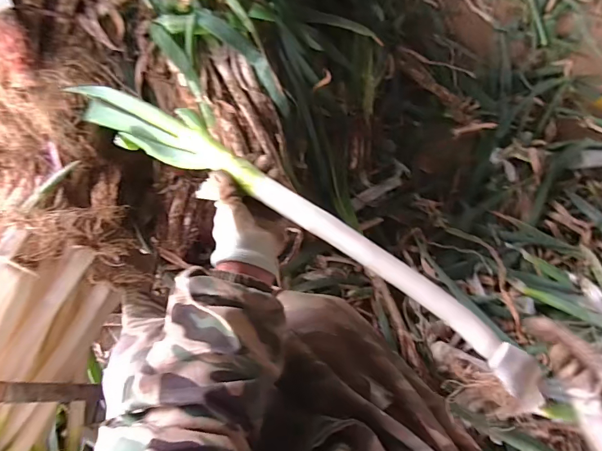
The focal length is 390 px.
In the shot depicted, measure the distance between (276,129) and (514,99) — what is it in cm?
71.2

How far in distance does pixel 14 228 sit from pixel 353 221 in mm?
579

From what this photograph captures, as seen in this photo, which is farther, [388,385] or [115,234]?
[115,234]

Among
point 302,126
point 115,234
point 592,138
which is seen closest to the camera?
point 115,234

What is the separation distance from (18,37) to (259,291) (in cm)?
53.1

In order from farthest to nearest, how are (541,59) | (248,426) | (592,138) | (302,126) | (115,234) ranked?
1. (541,59)
2. (592,138)
3. (302,126)
4. (115,234)
5. (248,426)

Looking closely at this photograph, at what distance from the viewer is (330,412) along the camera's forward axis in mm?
410

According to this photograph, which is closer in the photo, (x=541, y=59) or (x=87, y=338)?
(x=87, y=338)

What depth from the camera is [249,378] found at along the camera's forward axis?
35.6 cm

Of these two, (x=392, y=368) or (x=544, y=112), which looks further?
(x=544, y=112)

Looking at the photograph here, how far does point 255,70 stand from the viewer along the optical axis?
0.731 metres

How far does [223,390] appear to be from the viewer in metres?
0.329

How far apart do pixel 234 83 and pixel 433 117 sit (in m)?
0.578

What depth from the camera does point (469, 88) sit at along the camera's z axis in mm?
1060

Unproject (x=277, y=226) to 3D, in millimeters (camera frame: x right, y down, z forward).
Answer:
(-26, 2, 459)

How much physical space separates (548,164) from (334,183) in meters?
0.542

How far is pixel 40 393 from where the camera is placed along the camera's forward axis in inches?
25.09

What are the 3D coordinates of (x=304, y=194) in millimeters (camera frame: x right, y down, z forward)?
(9, -65, 820)

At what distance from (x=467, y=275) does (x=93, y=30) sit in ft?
2.711

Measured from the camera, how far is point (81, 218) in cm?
60.7

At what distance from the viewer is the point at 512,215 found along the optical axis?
89.5cm

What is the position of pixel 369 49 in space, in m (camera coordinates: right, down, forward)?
(0.178, -0.458, 1.020)

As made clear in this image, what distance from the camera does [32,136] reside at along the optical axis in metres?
0.700
